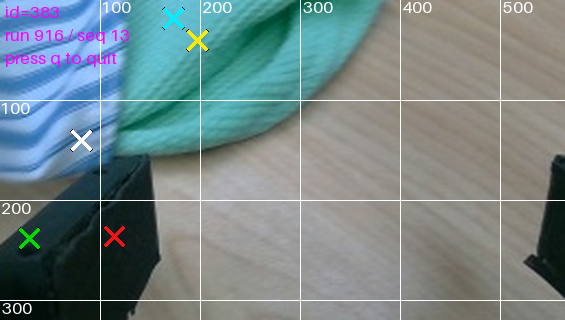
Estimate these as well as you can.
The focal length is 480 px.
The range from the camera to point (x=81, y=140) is 119 mm.
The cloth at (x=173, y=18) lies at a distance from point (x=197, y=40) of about 11 mm.
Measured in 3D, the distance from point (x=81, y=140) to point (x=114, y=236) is 50 mm.
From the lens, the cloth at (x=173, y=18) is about 135 mm away.
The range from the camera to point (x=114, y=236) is 78 mm.
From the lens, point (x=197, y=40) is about 130 mm away.
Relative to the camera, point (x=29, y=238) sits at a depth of 66 mm.
